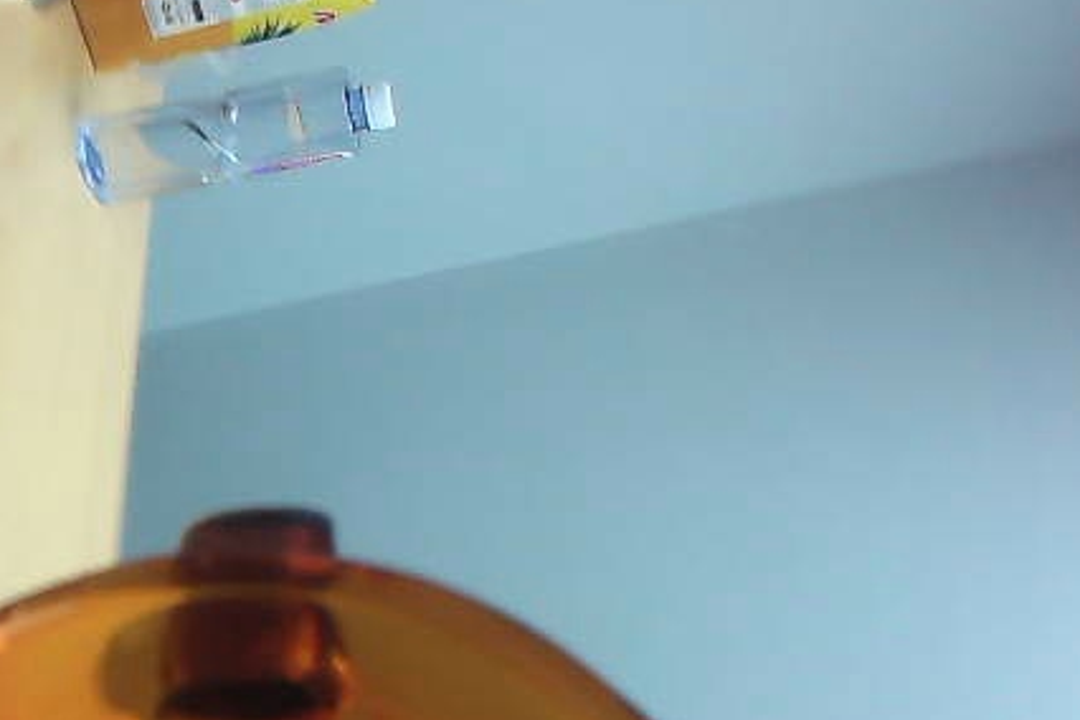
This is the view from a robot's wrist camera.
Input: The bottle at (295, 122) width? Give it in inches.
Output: 2.3
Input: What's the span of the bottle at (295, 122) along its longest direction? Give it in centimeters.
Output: 23.2
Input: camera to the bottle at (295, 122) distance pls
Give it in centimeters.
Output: 82.8
